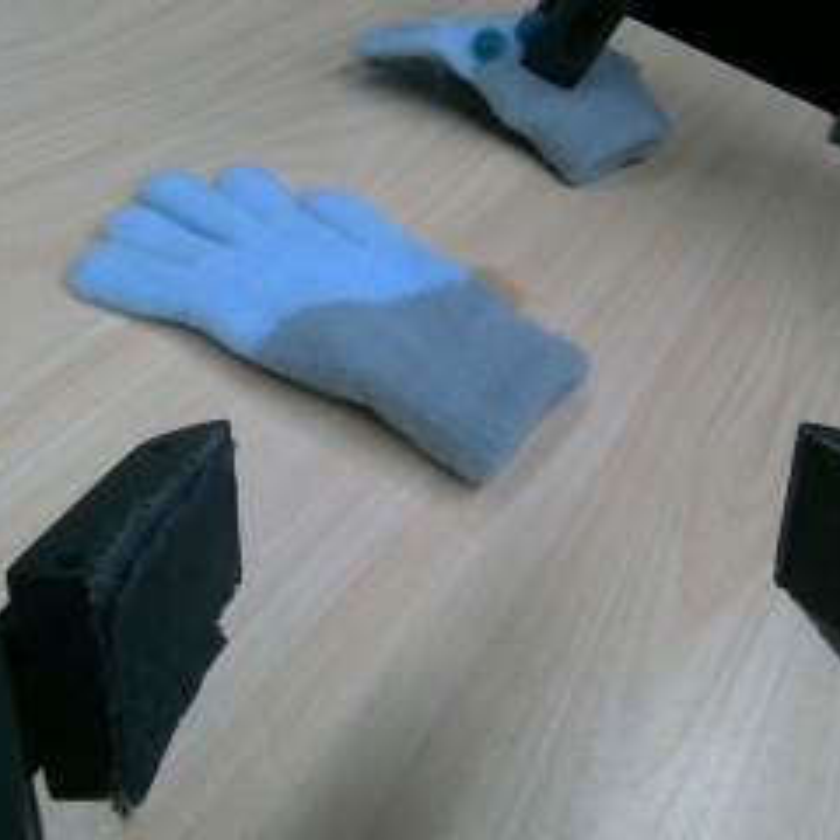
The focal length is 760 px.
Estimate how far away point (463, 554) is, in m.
0.171
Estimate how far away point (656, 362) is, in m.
0.233
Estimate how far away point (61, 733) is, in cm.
6.7
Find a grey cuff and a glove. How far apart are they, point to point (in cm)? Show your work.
Grey cuff: at (435, 358), depth ≈ 18.6 cm
Glove: at (288, 271), depth ≈ 20.5 cm
Difference in the image plane ≈ 4.7 cm
Depth difference = 20.5 - 18.6 = 1.9 cm
Total distance = sqrt(difference in the image plane^2 + depth difference^2) = sqrt(4.7^2 + 1.9^2) = 5.1 cm
